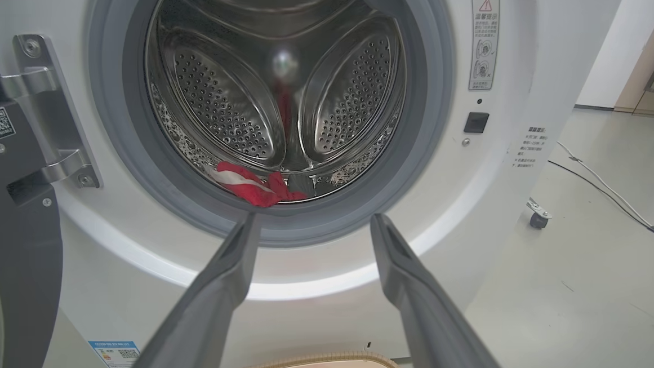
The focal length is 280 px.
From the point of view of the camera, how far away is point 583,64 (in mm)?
237

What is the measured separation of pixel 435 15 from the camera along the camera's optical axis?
8.45 inches

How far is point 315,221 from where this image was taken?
1.059 feet

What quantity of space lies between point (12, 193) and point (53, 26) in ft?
0.424

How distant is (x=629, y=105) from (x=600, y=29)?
12.109 feet

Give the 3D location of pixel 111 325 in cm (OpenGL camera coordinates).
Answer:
(-27.3, -18.0, -34.0)

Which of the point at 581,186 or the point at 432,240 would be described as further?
the point at 581,186

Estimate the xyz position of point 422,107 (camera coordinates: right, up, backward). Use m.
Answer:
(0.089, 0.071, -0.260)

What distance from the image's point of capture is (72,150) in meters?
0.233

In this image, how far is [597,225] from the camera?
3.114 ft

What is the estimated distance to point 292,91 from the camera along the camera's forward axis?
0.511 metres

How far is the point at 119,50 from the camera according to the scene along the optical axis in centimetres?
20.0

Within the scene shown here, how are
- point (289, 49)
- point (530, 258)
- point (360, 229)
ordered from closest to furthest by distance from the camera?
1. point (360, 229)
2. point (289, 49)
3. point (530, 258)

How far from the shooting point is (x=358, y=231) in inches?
12.95

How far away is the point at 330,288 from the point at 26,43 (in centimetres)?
37.0

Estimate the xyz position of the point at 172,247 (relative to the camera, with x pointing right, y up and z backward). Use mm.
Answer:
(-175, -72, -309)

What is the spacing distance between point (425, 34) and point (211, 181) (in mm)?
275

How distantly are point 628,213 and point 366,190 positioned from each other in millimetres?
1333

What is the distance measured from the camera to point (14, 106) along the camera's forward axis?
0.177 m

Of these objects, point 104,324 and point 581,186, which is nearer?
point 104,324

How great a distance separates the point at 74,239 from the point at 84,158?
89mm

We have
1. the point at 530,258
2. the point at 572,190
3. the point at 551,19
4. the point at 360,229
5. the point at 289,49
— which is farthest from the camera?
the point at 572,190

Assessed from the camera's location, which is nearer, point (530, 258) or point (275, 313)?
point (275, 313)
